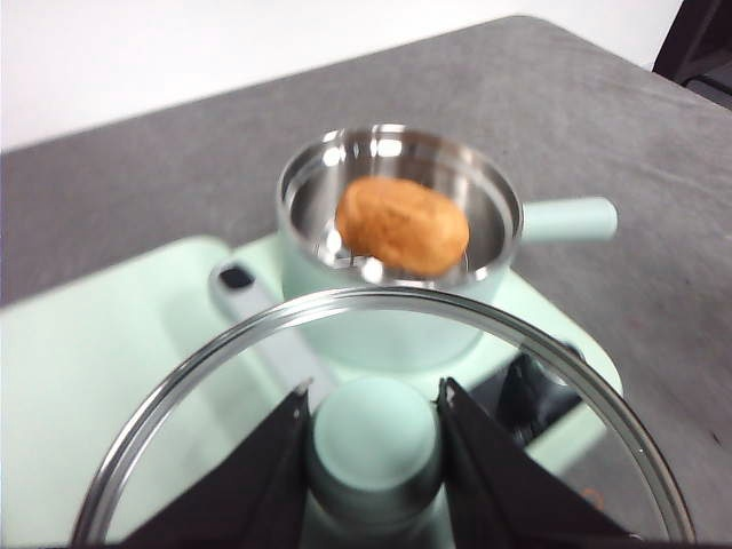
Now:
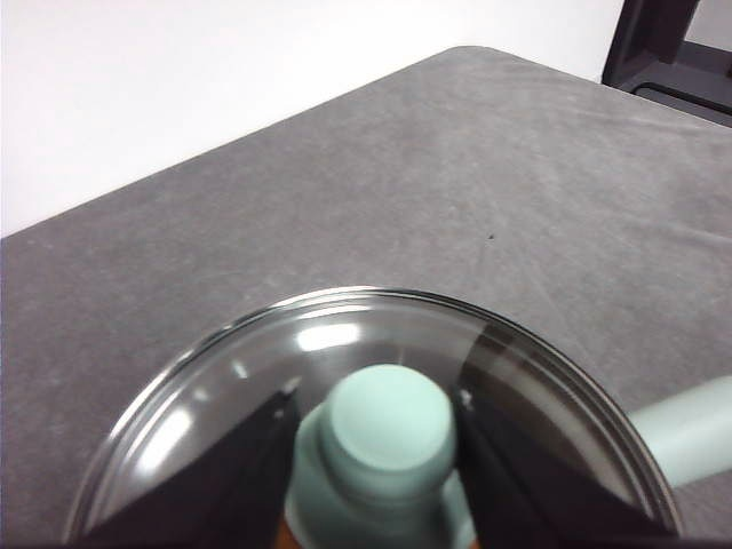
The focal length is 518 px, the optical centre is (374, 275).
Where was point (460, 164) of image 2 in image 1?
[495, 102]
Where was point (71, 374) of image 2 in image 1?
[221, 186]
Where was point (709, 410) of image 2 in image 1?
[575, 206]
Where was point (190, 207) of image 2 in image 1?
[296, 104]
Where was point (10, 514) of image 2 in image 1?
hidden
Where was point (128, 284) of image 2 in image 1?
[255, 143]
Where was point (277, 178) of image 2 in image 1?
[357, 94]
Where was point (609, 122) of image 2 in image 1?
[622, 89]
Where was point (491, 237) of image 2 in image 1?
[504, 152]
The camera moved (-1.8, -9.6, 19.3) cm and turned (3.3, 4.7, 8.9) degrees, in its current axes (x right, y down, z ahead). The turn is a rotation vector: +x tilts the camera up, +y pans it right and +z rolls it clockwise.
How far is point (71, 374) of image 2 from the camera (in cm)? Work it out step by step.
Same point in image 1: (221, 186)
Lens distortion: small
With the camera's turn undone = (221, 186) rotated by (-3.3, -4.7, -8.9) degrees = (165, 243)
Shift in y = 243 − 374 = -131 px
Pixels from centre = 243 − 275 = -32 px
Depth = (focal length × move down − pixels from centre × move ahead) ÷ shift = (518 × (-9.6) − (-32) × 19.3) ÷ (-131) = (-4972.8 − (-617.6)) ÷ (-131) = -4355.2 ÷ (-131) = 33.2 cm
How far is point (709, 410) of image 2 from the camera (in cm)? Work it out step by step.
Same point in image 1: (575, 206)
Lens distortion: small
With the camera's turn undone = (575, 206) rotated by (-3.3, -4.7, -8.9) degrees = (516, 212)
Shift in y = 212 − 410 = -198 px
Pixels from centre = 212 − 275 = -63 px
Depth = (focal length × move down − pixels from centre × move ahead) ÷ shift = (518 × (-9.6) − (-63) × 19.3) ÷ (-198) = (-4972.8 − (-1215.9)) ÷ (-198) = -3756.9 ÷ (-198) = 19.0 cm
